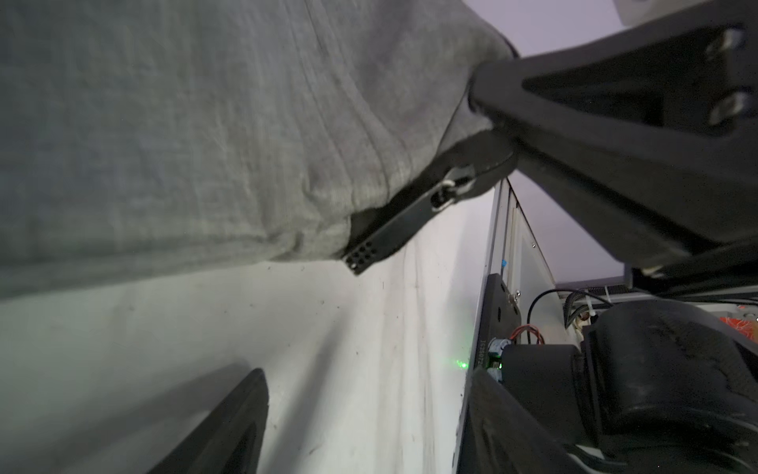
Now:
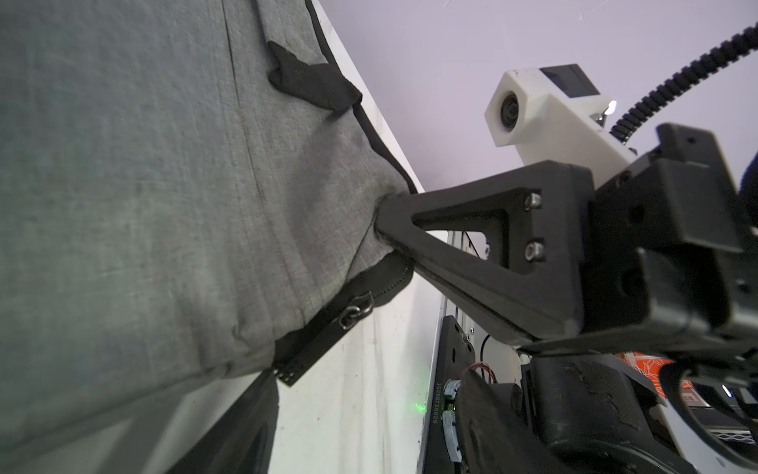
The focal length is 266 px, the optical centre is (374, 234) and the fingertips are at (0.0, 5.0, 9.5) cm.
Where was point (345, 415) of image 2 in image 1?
[385, 355]
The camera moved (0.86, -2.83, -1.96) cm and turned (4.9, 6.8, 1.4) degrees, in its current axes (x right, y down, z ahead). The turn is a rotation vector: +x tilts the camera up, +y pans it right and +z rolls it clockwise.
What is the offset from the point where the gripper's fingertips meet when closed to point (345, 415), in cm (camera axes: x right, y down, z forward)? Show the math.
In image 1: (385, 355)
Lens distortion: small, but non-square pixels can throw off triangulation
Depth ≈ 16.5 cm
Right of the camera ≈ -1.8 cm
Down from the camera ≈ 10.6 cm
From the fingertips = (right, down, depth) − fingertips = (-1.8, 10.6, 16.5) − (0.0, 5.0, 9.5) = (-1.8, 5.6, 7.0) cm
Between the fingers? no
